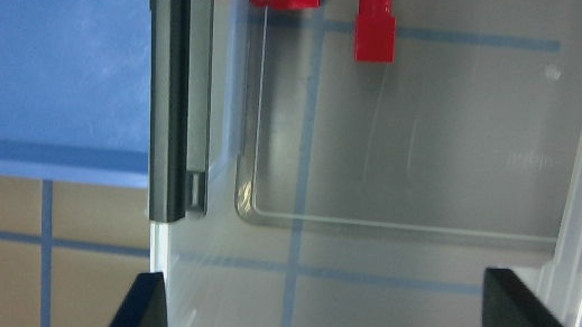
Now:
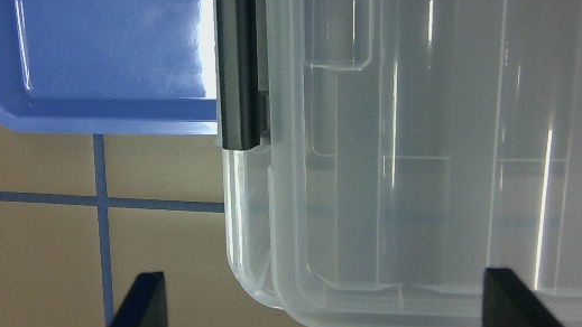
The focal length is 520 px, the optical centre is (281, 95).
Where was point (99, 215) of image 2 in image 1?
[42, 254]
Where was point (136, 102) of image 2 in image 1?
[86, 150]
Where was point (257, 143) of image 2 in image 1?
[182, 216]
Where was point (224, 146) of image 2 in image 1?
[151, 216]
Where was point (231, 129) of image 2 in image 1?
[158, 202]
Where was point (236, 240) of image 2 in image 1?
hidden
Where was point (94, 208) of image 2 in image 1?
[38, 247]
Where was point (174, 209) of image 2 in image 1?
[115, 255]
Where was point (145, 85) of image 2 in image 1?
[96, 135]
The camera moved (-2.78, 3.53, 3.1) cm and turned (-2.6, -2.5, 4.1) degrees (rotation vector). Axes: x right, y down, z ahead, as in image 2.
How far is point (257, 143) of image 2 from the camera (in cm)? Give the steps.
Same point in image 1: (182, 216)
Lens distortion: small
Corrected for the turn = (182, 216) rotated by (2.6, 2.5, -4.1) degrees = (214, 196)
Parallax in y = 196 − 143 = 53 px
Pixels from centre = 196 − 95 = 101 px
Depth = (focal length × move down − pixels from centre × move ahead) / parallax = (520 × 3.53 − 101 × 3.1) / 53 = (1835.6 − 313.1) / 53 = 1522.5 / 53 = 28.7 cm
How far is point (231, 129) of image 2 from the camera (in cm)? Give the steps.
Same point in image 1: (158, 202)
Lens distortion: small
Corrected for the turn = (158, 202) rotated by (2.6, 2.5, -4.1) degrees = (190, 184)
Parallax in y = 184 − 129 = 55 px
Pixels from centre = 184 − 95 = 89 px
Depth = (focal length × move down − pixels from centre × move ahead) / parallax = (520 × 3.53 − 89 × 3.1) / 55 = (1835.6 − 275.9) / 55 = 1559.7 / 55 = 28.4 cm
